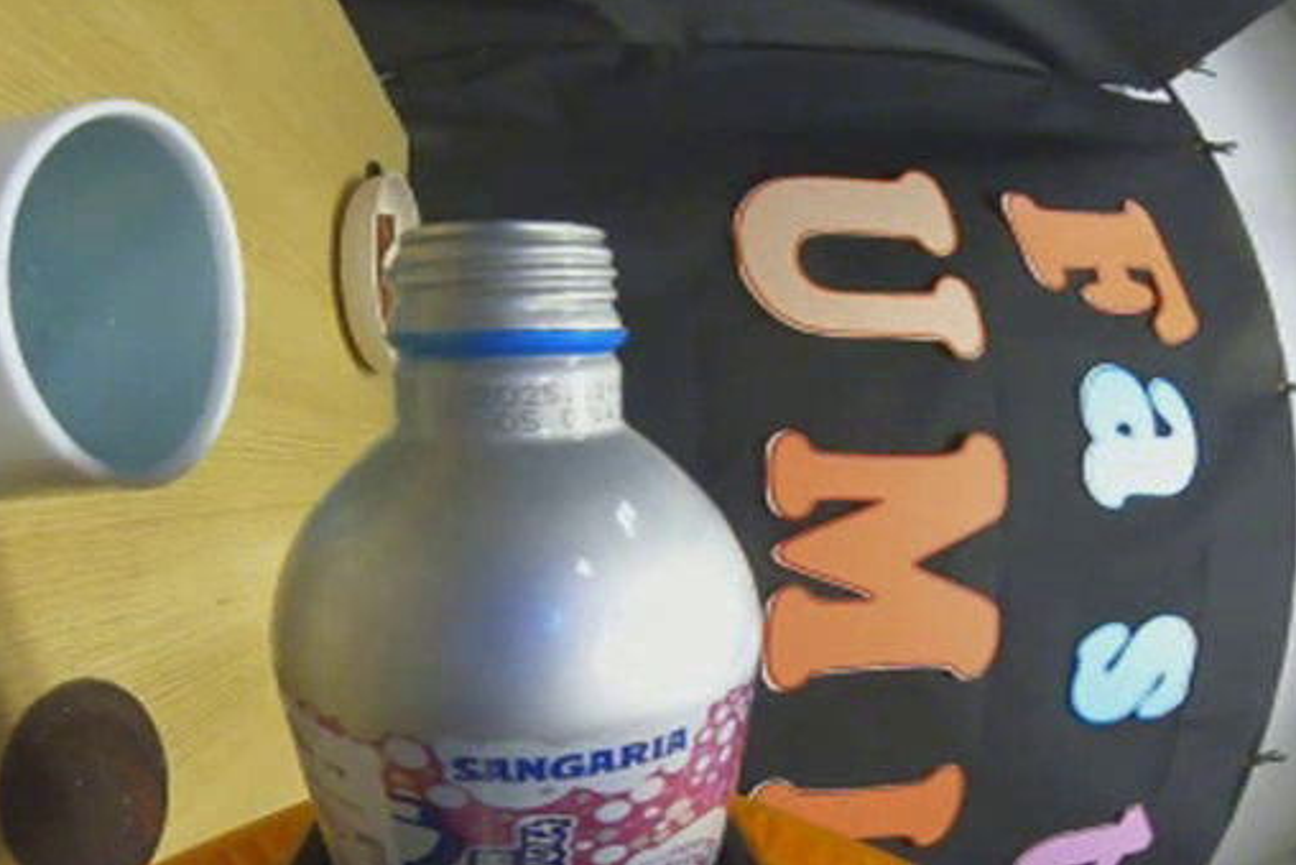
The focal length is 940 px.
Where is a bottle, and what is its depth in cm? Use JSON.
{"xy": [521, 623], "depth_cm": 8.6}
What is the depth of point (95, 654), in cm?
29.1
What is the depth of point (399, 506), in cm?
9.3
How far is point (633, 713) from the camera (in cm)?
8.9
